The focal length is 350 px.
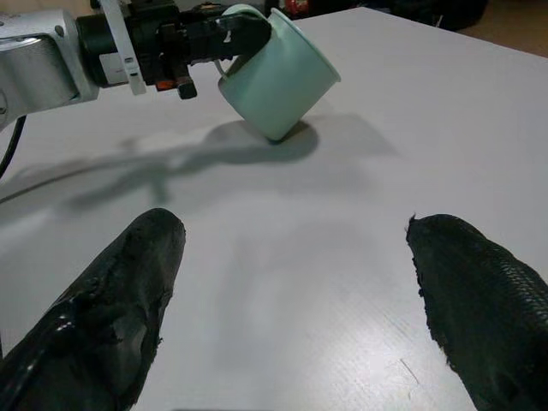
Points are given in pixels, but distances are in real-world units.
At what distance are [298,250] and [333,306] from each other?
50mm

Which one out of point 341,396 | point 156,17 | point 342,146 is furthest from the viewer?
point 342,146

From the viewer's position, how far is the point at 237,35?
26.6 cm

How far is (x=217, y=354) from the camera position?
19.8 centimetres

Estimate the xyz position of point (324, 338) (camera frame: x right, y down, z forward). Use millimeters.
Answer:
(30, 80, 203)

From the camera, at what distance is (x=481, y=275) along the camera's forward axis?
6.9 centimetres

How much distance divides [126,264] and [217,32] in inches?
9.23

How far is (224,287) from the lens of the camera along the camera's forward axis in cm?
23.1

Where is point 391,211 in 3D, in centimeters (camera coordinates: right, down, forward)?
(9.6, 0.7, 28.1)

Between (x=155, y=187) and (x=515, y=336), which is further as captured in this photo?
(x=155, y=187)

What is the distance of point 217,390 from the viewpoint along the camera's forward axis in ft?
0.60

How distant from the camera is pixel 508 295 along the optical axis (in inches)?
2.51

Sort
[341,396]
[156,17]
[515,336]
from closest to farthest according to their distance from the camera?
[515,336] < [341,396] < [156,17]

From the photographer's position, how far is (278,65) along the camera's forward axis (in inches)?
11.26

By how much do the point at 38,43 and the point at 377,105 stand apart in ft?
1.09

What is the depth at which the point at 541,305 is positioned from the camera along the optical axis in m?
0.06

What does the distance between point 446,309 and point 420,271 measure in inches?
0.56

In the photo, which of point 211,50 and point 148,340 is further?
point 211,50

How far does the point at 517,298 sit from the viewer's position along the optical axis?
62 mm

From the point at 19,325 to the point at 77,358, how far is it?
202 mm

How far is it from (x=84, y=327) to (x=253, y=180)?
257mm

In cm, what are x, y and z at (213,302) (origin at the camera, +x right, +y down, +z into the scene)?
(-3.8, 6.4, 22.3)

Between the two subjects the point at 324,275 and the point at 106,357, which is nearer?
the point at 106,357
